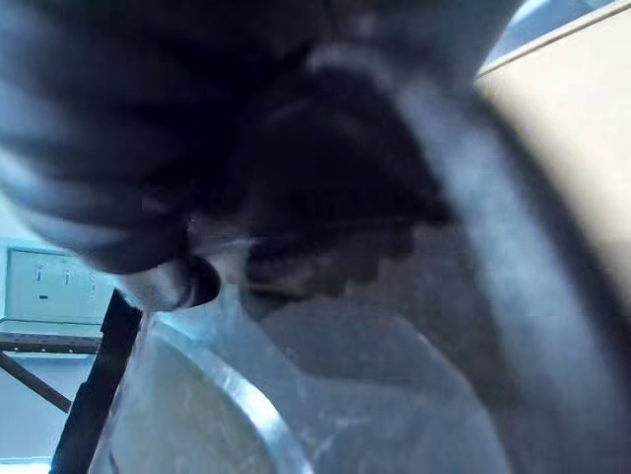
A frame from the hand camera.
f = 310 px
* **the point at (544,279) farther than the point at (183,146) by:** 4.1 centimeters.
* **farthest of the point at (398,396) and the point at (352,47):** The point at (398,396).
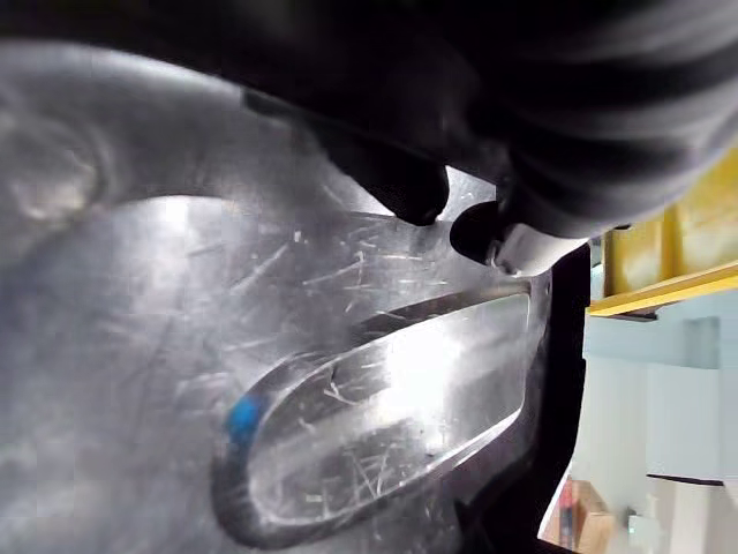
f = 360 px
* **the point at (458,136) farther than the point at (115,507) by:** 2.7 centimeters.
* **farthest of the point at (157,380) and the point at (321,187):** The point at (321,187).
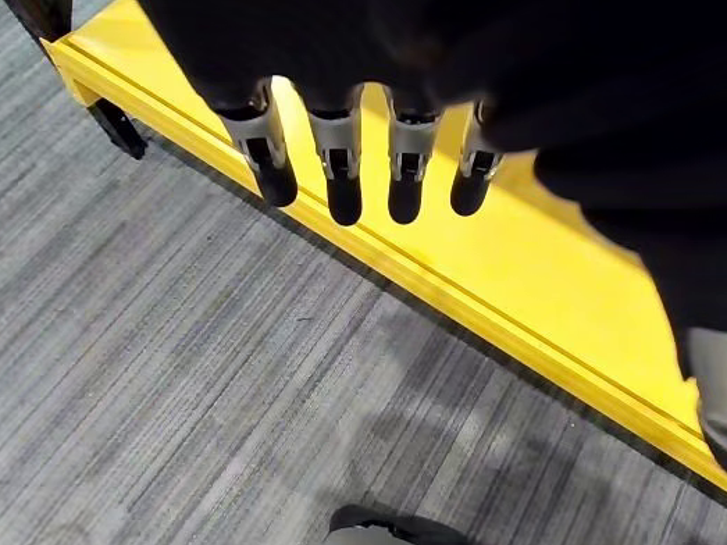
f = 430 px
* **the point at (22,292) farther than the point at (442,506) by:** 10.1 centimeters.
* **farthest of the point at (410,20) and the point at (139,296):** The point at (139,296).
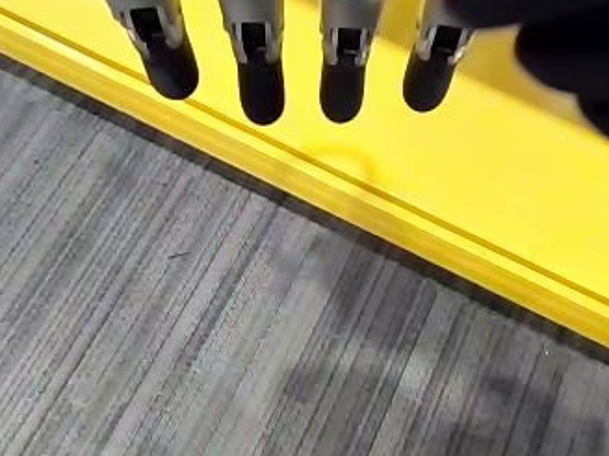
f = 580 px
* **the point at (32,78) farther than the point at (557,141) by:** 21.3 centimeters.
* **farthest of the point at (580,8) and the point at (335,38):** The point at (335,38).
